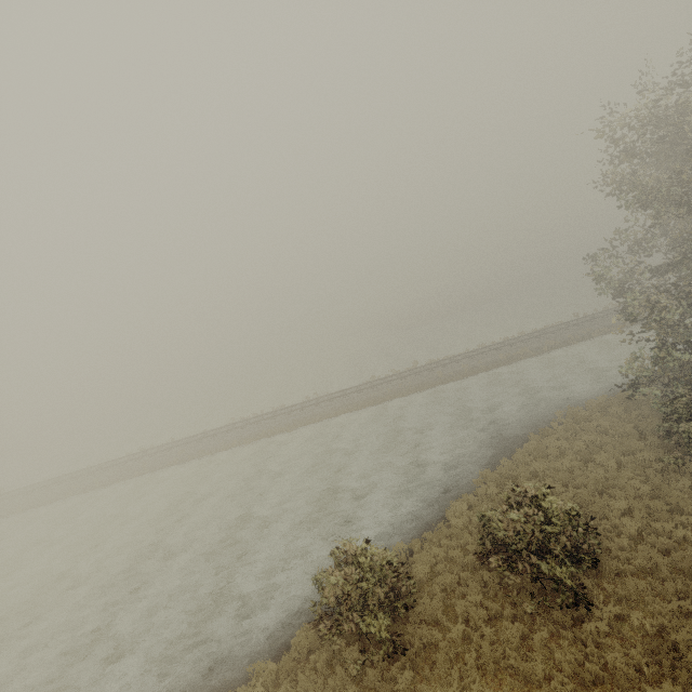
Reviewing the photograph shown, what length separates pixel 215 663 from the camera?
1145cm

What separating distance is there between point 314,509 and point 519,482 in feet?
33.5

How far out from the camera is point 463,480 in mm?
17000

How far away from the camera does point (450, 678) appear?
893cm

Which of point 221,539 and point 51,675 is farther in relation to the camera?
point 221,539

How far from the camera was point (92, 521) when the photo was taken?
24984 millimetres

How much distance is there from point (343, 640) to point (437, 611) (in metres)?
3.04

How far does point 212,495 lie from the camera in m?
23.2

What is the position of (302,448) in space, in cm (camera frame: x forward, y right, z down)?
(2661, -337, 786)

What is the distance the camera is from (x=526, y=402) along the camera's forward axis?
23.2 meters

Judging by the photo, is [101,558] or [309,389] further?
[309,389]

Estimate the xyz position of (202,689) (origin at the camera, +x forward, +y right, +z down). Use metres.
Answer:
(10.70, -4.43, 10.62)

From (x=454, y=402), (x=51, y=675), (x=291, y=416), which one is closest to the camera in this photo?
(x=51, y=675)

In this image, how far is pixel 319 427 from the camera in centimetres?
2966

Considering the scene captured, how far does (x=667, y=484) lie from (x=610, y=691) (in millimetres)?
7705

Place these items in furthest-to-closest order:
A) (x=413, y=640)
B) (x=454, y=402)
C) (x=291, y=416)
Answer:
1. (x=291, y=416)
2. (x=454, y=402)
3. (x=413, y=640)

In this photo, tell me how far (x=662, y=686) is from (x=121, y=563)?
883 inches

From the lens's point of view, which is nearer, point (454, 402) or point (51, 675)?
point (51, 675)

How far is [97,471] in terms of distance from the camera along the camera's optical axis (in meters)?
31.6

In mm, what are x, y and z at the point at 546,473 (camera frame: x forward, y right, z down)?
(15438, 8949, 5668)
